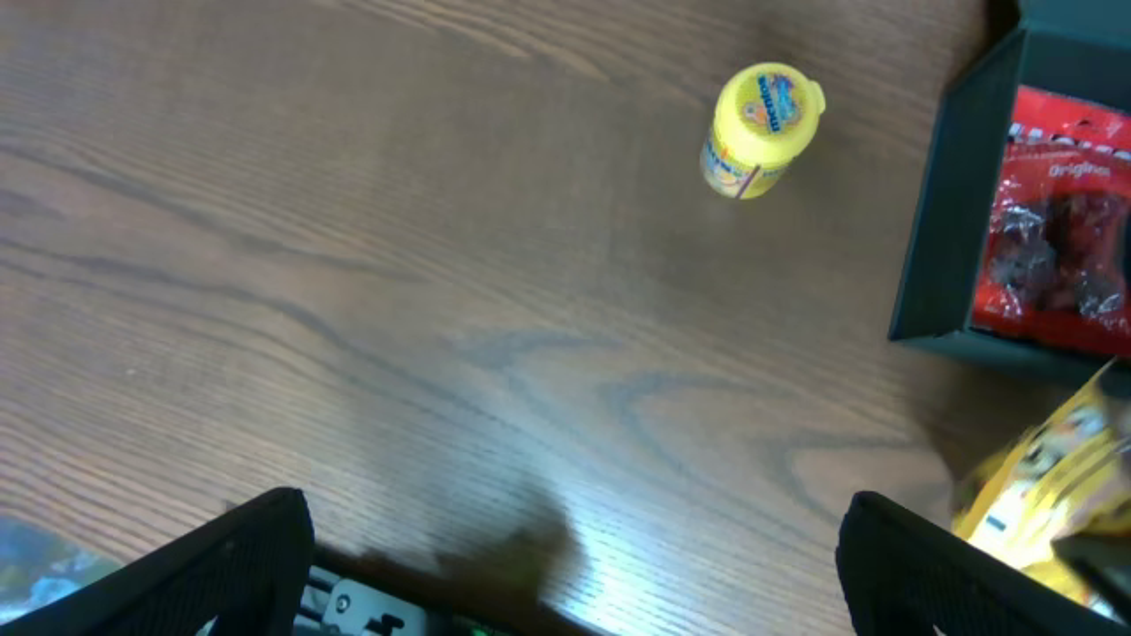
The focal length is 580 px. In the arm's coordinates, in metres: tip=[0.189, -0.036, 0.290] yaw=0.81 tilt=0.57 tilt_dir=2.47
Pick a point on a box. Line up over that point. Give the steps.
Box: at (1062, 55)
Where the gripper would land: (593, 416)
Offset right in the image ≈ 0.270 m
Offset up in the image ≈ 0.210 m
Image right, in the arm's axes = (cos(yaw), sin(yaw)) = (cos(0.81), sin(0.81)) = (0.689, 0.724)
Image up, in the arm's axes = (-sin(yaw), cos(yaw)) = (-0.724, 0.689)
Move = offset right × image right + offset up × image up = 0.270 × (0.689, 0.724) + 0.210 × (-0.724, 0.689) = (0.034, 0.340) m
Target = tip + move = (0.189, -0.036) + (0.034, 0.340) = (0.223, 0.304) m
Length of the move = √(0.034² + 0.340²) = 0.342 m
Lined up already (within 0.02 m)? 0.342 ≥ 0.02, so no
